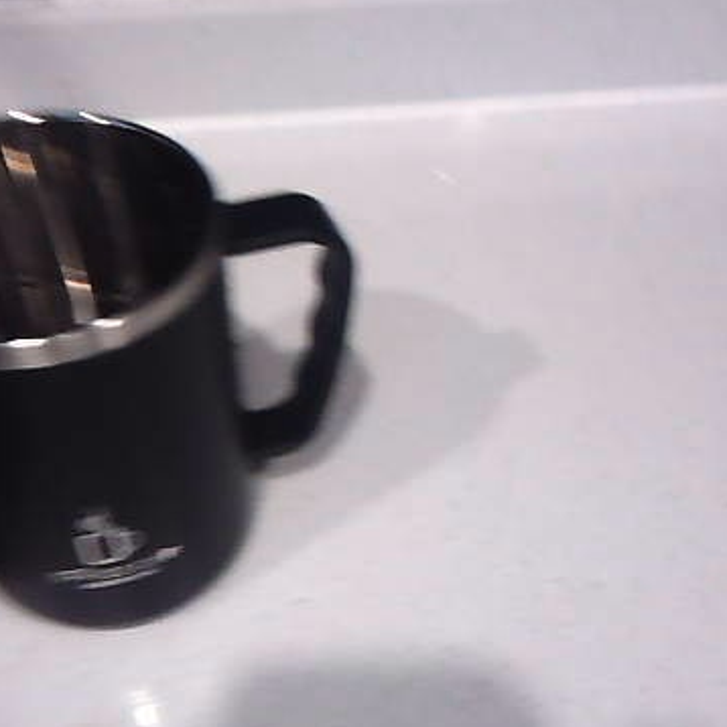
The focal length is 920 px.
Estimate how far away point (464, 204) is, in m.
0.386
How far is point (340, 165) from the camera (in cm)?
40.9
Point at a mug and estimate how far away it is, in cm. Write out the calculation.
Position in the image: (31, 258)
Endpoints: (15, 111), (234, 546)
Apparent span = sqrt((234 - 15)^2 + (546 - 111)^2) = 487 px
Actual span ≈ 12.6 cm
Distance = focal length * actual span / apparent span = 920 * 12.6 / 487 = 23.8 cm
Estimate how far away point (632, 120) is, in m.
0.424
